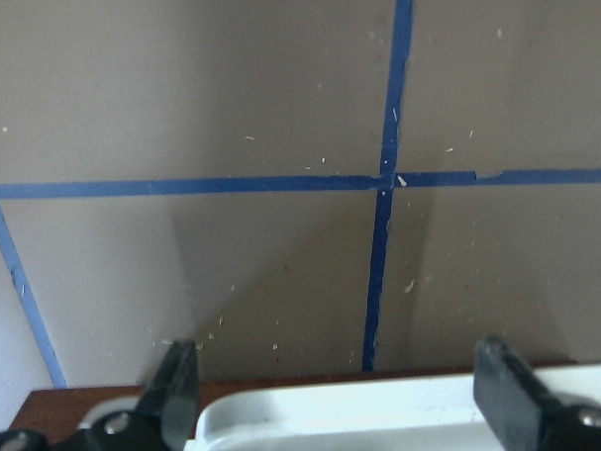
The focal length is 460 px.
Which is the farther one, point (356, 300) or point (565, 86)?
point (356, 300)

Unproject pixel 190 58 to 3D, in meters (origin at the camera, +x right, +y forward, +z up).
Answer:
(-0.057, 0.240, 0.086)

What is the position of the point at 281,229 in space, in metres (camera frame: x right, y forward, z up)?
(-0.012, 0.295, -0.003)

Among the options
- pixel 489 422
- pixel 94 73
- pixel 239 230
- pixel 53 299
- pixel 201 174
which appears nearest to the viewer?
pixel 489 422

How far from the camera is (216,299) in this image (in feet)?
1.052

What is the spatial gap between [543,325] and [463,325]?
2.39 inches

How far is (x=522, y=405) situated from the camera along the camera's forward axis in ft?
0.358

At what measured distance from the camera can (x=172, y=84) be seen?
0.247 metres

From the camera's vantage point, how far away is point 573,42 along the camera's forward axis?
0.243 m

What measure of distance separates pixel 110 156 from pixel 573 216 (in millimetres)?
289

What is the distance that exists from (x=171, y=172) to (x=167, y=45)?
0.231 feet

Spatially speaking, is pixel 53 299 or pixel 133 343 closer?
pixel 53 299

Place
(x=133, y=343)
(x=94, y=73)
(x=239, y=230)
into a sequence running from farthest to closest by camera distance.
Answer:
(x=133, y=343)
(x=239, y=230)
(x=94, y=73)

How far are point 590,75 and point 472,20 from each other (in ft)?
0.250

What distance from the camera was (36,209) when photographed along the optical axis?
0.281 m

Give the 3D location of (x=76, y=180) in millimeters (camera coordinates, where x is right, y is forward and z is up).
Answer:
(-132, 272, 27)

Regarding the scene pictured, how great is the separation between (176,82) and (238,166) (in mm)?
57

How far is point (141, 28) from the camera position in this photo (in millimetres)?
232

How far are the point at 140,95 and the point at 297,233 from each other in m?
0.123

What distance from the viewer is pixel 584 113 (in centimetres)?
26.3

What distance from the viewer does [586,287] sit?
0.328 m

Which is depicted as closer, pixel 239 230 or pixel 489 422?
pixel 489 422

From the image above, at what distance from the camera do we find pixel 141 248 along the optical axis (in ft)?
0.977
